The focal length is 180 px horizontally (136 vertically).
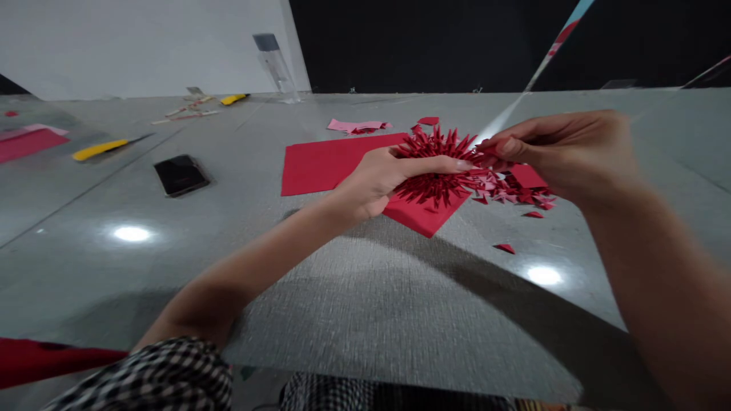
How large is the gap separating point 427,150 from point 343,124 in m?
0.43

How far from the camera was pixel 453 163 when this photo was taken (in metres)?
0.14

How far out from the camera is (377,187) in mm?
141

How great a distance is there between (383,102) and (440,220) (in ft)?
1.87

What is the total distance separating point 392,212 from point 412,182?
0.14 meters

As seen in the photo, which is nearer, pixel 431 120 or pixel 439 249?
pixel 439 249

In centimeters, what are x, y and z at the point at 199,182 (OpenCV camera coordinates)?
(-35.2, -6.6, 37.3)

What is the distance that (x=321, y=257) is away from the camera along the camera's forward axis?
0.26 meters

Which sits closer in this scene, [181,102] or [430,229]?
[430,229]

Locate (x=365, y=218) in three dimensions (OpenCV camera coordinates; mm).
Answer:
(-4, 14, 162)

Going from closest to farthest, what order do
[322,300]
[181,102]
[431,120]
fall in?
[322,300], [431,120], [181,102]

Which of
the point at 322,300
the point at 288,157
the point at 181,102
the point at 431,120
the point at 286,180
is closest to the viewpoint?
the point at 322,300

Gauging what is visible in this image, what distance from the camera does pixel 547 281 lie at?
0.765ft

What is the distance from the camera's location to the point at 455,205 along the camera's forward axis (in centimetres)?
31.3

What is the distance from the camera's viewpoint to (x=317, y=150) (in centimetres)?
44.0

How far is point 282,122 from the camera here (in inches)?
20.94

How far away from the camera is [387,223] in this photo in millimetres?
294

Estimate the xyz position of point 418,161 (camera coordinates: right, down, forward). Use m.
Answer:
(0.039, -0.047, 0.140)

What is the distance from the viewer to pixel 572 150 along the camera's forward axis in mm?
128

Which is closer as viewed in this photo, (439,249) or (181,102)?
(439,249)

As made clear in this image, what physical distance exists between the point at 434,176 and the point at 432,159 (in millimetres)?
26

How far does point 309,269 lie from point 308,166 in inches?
11.07

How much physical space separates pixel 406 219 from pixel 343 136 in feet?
1.16
